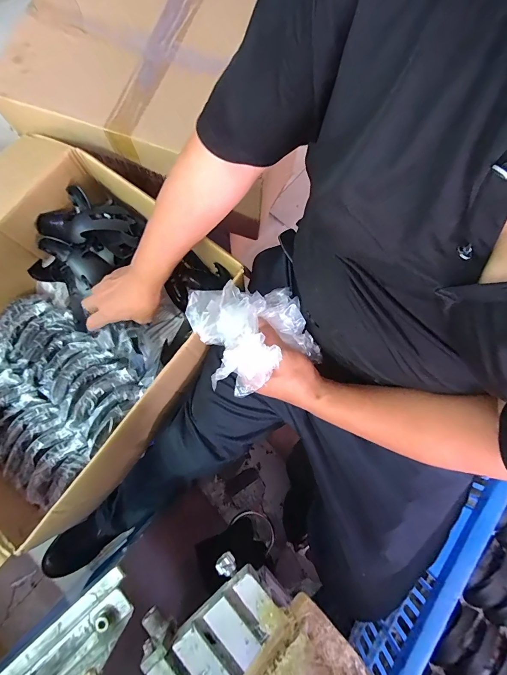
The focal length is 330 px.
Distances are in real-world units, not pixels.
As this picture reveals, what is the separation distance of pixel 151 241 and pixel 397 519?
1.643ft

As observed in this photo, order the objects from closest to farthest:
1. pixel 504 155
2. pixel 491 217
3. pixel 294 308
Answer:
pixel 504 155 → pixel 491 217 → pixel 294 308

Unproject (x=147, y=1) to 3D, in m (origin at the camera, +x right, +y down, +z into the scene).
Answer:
(-0.192, -0.610, 0.604)

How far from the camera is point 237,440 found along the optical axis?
54.2 cm

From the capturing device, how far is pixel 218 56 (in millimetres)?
585

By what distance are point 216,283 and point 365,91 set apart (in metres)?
0.45

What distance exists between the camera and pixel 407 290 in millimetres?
305

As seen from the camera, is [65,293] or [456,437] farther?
[65,293]

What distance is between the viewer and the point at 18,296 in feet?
2.06

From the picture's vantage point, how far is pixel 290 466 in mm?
928

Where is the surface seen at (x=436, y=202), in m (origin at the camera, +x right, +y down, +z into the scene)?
(0.123, -0.091, 0.223)

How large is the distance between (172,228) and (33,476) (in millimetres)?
457

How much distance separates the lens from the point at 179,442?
0.55 m

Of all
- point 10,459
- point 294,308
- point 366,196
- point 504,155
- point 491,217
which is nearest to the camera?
point 504,155

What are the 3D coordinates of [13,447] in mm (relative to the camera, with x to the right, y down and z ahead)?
(-393, 181, 545)

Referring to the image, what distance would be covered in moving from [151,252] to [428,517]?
1.707 ft

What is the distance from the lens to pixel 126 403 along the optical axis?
56.9cm

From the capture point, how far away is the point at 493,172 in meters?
0.19

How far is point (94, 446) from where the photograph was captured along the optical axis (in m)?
0.53

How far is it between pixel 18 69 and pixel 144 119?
23.1 centimetres

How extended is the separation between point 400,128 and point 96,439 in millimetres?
565

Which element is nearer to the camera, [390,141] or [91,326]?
[390,141]

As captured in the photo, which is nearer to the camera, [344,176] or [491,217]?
[491,217]
